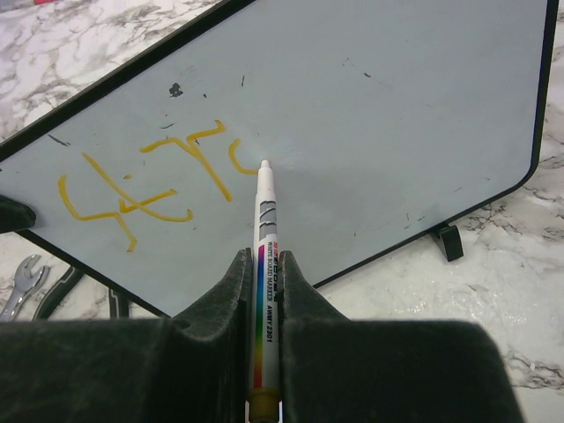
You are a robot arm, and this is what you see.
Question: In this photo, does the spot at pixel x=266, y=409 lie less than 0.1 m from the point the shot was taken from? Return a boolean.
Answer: true

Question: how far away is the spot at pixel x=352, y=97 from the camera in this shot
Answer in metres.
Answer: 0.17

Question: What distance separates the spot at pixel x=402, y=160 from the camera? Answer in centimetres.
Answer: 21

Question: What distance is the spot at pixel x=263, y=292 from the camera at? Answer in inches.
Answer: 5

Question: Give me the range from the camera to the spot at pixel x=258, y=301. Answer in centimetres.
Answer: 11

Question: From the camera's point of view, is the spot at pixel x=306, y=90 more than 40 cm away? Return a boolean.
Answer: false

